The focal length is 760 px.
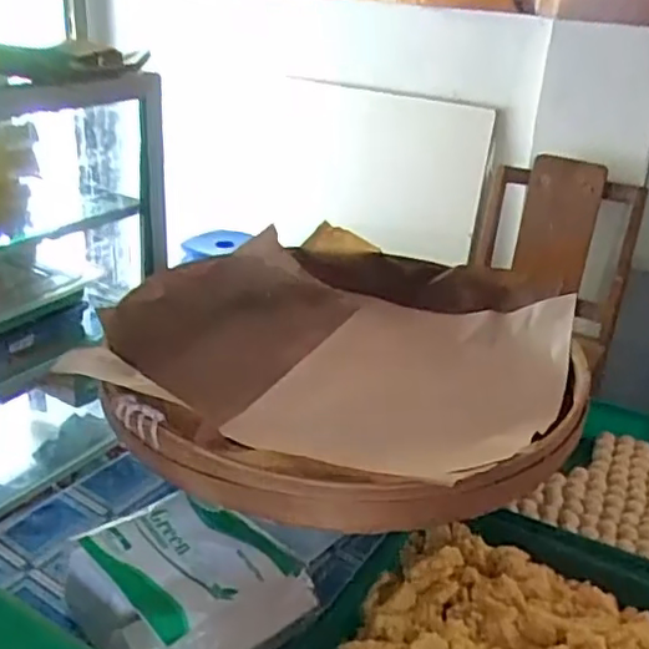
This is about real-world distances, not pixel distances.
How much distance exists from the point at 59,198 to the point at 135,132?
27.1cm

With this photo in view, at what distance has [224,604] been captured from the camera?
582mm

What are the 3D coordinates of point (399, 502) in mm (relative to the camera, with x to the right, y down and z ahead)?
(55, 131, 556)

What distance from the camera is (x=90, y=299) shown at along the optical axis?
132.6 centimetres

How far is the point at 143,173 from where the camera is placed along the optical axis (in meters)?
1.28

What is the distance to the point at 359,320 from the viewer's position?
88.9cm

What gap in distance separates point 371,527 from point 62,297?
91.8 cm

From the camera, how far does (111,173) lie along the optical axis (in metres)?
1.44

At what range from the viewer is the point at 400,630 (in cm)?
58.1

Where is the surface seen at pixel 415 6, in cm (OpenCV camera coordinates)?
(24.4, -85.1, 203.7)

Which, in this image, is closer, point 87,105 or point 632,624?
point 632,624

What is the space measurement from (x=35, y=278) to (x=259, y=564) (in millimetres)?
858

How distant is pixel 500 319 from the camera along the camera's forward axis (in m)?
0.88

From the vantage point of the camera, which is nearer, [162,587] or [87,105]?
[162,587]

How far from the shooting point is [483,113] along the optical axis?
2086 millimetres

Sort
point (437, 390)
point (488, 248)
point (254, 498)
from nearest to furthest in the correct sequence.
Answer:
1. point (254, 498)
2. point (437, 390)
3. point (488, 248)

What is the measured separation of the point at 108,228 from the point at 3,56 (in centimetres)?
30.6

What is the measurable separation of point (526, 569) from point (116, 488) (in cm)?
40.7

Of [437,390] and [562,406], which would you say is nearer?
[562,406]

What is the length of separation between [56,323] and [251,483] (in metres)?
0.86

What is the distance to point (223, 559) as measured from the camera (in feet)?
2.02

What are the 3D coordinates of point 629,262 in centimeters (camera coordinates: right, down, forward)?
(70.2, -14.3, 174.7)

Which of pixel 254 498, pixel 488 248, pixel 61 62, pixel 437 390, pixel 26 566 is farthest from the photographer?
pixel 488 248
